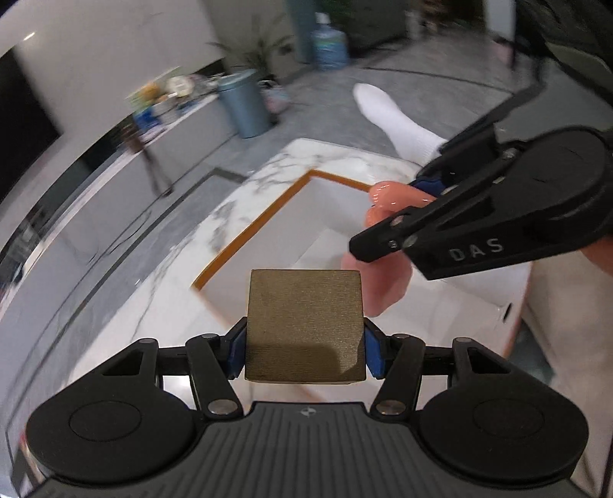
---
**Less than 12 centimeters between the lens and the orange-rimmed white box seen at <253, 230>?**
no

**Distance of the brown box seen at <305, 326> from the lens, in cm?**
About 12.7 centimeters from the camera.

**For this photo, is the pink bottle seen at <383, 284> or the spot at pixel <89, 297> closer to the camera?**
The pink bottle seen at <383, 284> is the nearer one.

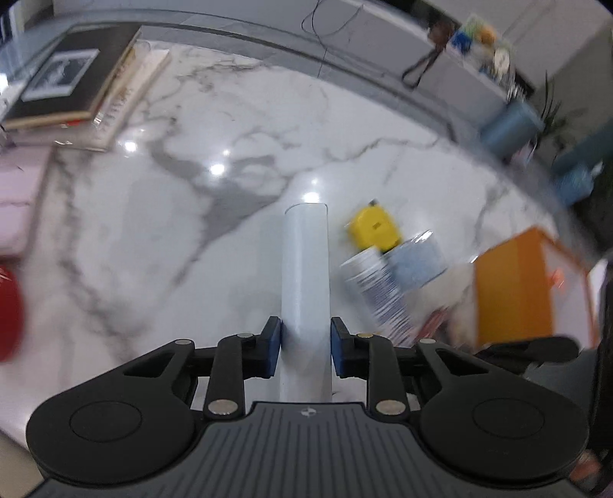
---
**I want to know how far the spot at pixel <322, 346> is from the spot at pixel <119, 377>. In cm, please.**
I'd say 9.1 centimeters.

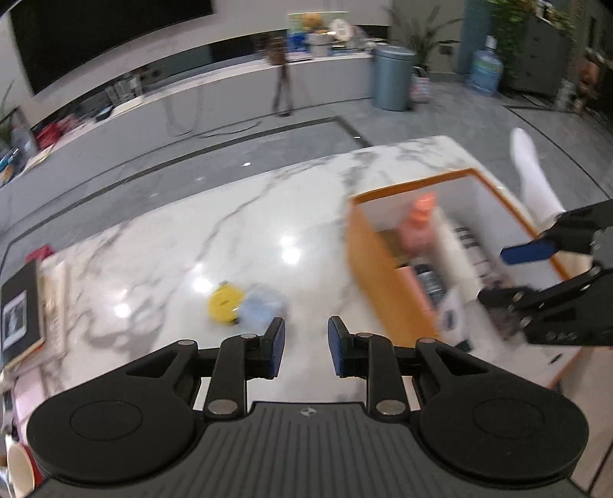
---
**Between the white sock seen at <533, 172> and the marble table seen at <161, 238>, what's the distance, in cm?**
Looks like 74.8 centimeters.

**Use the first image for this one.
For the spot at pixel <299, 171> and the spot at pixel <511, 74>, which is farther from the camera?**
The spot at pixel <511, 74>.

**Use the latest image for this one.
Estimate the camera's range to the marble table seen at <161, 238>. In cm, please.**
Somewhere near 46.2 centimeters.

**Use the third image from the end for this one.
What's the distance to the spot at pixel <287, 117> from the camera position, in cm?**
Around 169.4 centimeters.

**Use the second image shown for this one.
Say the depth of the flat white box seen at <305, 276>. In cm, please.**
13.7 centimeters or so.

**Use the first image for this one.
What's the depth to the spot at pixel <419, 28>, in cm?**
I'd say 249.9 centimeters.

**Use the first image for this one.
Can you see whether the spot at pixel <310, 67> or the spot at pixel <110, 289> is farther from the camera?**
I think the spot at pixel <310, 67>.

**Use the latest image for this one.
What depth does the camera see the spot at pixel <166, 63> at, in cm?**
The camera is 128.0 centimeters from the spot at pixel <166, 63>.

